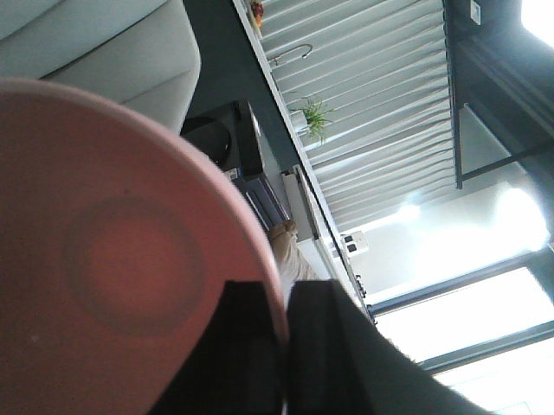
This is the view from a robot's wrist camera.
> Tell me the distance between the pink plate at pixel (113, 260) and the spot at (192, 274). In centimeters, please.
~3.0 cm
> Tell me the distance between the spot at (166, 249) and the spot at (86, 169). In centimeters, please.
~3.8 cm
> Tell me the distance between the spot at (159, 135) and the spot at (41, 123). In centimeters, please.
~4.1 cm
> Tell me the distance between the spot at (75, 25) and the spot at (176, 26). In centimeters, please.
~22.0 cm
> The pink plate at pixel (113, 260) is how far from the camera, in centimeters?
~15.5 cm
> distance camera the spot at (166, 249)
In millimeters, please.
~150 mm
